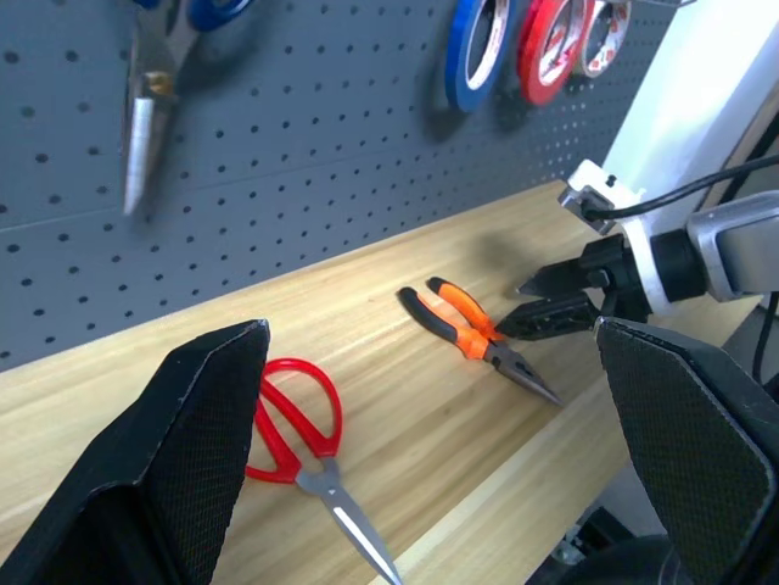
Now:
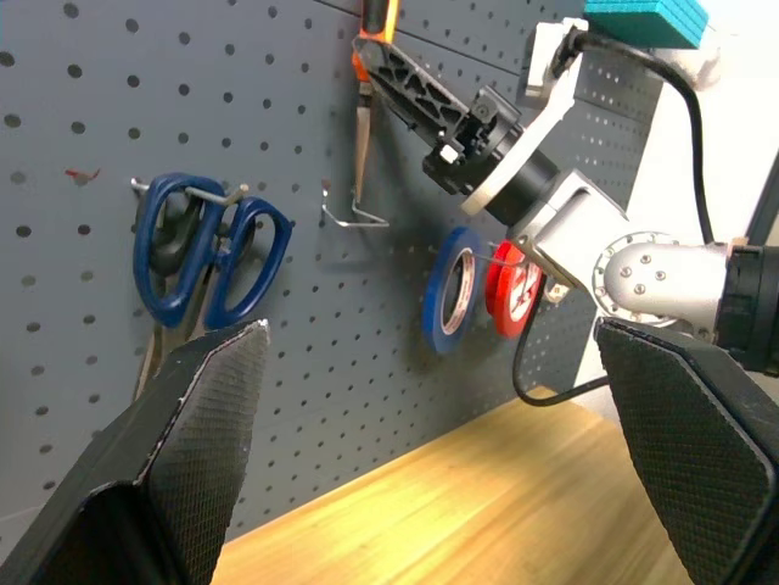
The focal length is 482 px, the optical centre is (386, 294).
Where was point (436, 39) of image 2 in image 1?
out of view
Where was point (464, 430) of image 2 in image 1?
[475, 213]
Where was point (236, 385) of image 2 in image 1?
on the gripper
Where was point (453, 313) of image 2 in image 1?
[479, 66]
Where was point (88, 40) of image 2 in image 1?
out of view
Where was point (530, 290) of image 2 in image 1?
[567, 51]
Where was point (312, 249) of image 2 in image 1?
out of view
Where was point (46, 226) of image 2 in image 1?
out of view
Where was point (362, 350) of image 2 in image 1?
[375, 102]
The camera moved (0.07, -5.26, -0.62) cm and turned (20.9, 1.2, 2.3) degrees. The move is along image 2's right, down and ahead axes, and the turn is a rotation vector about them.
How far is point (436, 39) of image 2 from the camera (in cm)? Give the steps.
Match in image 1: out of view, so can't triangulate
Depth ≈ 33.9 cm
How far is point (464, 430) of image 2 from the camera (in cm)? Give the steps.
Match in image 1: (475, 213)
Lens distortion: small
With the camera's turn undone = (475, 213) rotated by (-20.9, -1.2, -2.3) degrees = (465, 387)
Parallax in y = 387 − 430 = -43 px
Pixels from centre = 387 − 294 = 93 px
Depth = (focal length × move down − pixels from centre × move ahead) ÷ parallax = (482 × (-5.26) − 93 × (-0.62)) ÷ (-43) = (-2535.32 − (-57.66)) ÷ (-43) = -2477.66 ÷ (-43) = 57.6 cm
